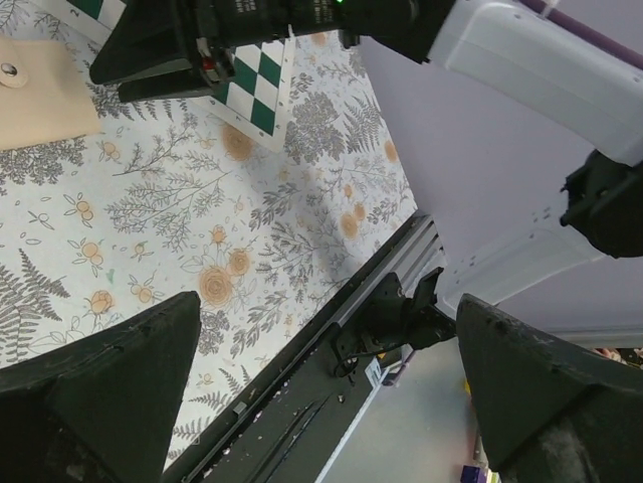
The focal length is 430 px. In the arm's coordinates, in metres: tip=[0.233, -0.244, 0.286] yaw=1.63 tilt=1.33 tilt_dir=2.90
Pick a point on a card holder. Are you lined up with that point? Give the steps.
Card holder: pixel (3, 91)
Going straight down, the gripper lands at: (40, 343)
Gap right in the picture ≈ -0.064 m
Gap up in the picture ≈ 0.174 m
Picture right, in the arm's axes = (cos(yaw), sin(yaw)) = (cos(1.63), sin(1.63)) = (-0.059, 0.998)
Picture up, in the arm's axes = (-sin(yaw), cos(yaw)) = (-0.998, -0.059)
Move = gap right × picture right + gap up × picture up = -0.064 × (-0.059, 0.998) + 0.174 × (-0.998, -0.059) = (-0.170, -0.074) m
Target = tip + move = (0.233, -0.244) + (-0.170, -0.074) = (0.063, -0.318) m
Length of the move = √((-0.170)² + (-0.074)²) = 0.185 m
Lined up (within 0.02 m)? 0.185 ≥ 0.02, so no
